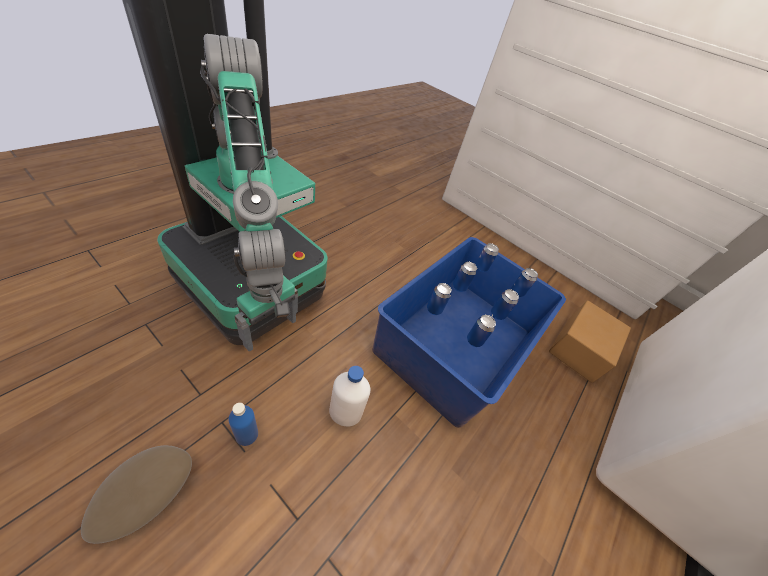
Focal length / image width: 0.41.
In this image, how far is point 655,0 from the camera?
125.8 cm

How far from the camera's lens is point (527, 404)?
1370 millimetres

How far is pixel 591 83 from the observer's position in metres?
1.493

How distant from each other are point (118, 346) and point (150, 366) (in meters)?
0.152

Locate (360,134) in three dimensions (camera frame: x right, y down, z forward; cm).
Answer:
(-19.4, -126.5, 276.4)

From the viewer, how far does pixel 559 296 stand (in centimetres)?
144.0

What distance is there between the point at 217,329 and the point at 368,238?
0.914 m

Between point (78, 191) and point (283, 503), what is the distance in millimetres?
1831

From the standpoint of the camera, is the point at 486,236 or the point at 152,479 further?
the point at 486,236

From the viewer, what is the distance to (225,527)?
0.932m

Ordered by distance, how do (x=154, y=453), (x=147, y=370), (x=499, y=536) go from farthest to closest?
(x=147, y=370) > (x=499, y=536) > (x=154, y=453)

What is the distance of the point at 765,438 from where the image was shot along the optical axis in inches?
29.68

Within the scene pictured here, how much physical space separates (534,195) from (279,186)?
4.731ft

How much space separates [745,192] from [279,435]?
2003 mm

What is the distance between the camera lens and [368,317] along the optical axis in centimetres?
151.5

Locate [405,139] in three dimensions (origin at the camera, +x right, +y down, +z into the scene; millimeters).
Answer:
(184, -1268, 2864)

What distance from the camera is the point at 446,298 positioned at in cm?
114.8

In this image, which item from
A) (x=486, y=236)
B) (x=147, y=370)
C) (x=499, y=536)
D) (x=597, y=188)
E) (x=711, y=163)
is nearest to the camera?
(x=499, y=536)

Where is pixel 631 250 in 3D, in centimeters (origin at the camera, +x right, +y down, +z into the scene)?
(124.9, -18.9, 169.2)

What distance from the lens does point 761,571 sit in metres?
0.909

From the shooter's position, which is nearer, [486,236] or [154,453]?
[154,453]

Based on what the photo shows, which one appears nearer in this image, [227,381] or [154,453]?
[154,453]

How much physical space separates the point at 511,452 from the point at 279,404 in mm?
857
